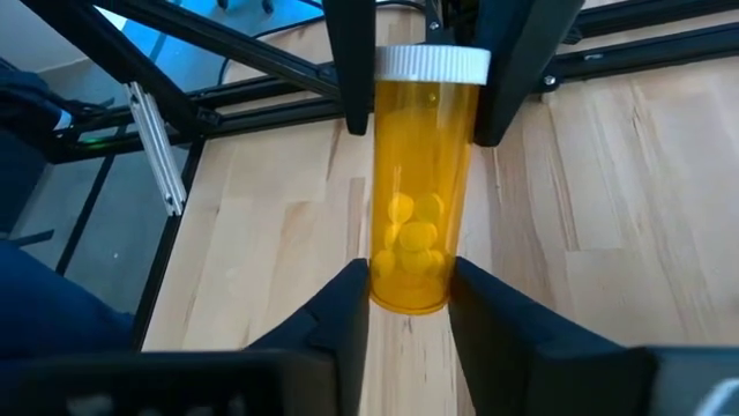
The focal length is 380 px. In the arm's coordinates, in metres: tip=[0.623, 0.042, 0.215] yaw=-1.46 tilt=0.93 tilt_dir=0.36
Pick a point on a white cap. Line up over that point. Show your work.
White cap: at (407, 62)
Going straight down, the gripper lands at: (413, 271)
Gap right in the image: about 0.011 m
Gap up in the image: about 0.027 m
Image right, in the arm's axes = (cos(yaw), sin(yaw)) = (cos(-1.46), sin(-1.46)) = (0.111, -0.994)
Image up, in the arm's axes = (-sin(yaw), cos(yaw)) = (0.994, 0.111)
Move = gap right * image right + gap up * image up = 0.011 * (0.111, -0.994) + 0.027 * (0.994, 0.111) = (0.028, -0.008) m
Goal = tip + move = (0.623, 0.042) + (0.028, -0.008) = (0.651, 0.034) m
Distance to move = sqrt(0.028^2 + (-0.008)^2) = 0.029 m
Lined up already (within 0.02 m)? 0.029 >= 0.02, so no
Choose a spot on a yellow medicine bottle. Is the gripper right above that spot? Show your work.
Yellow medicine bottle: at (430, 75)
Going straight down, the gripper lands at: (413, 271)
Gap right in the image: about 0.016 m
Gap up in the image: about 0.024 m
Image right, in the arm's axes = (cos(yaw), sin(yaw)) = (cos(-1.46), sin(-1.46)) = (0.111, -0.994)
Image up, in the arm's axes = (-sin(yaw), cos(yaw)) = (0.994, 0.111)
Move = gap right * image right + gap up * image up = 0.016 * (0.111, -0.994) + 0.024 * (0.994, 0.111) = (0.026, -0.013) m
Goal = tip + move = (0.623, 0.042) + (0.026, -0.013) = (0.649, 0.029) m
Distance to move = sqrt(0.026^2 + (-0.013)^2) = 0.029 m
Lined up (within 0.02 m)? 0.029 >= 0.02, so no
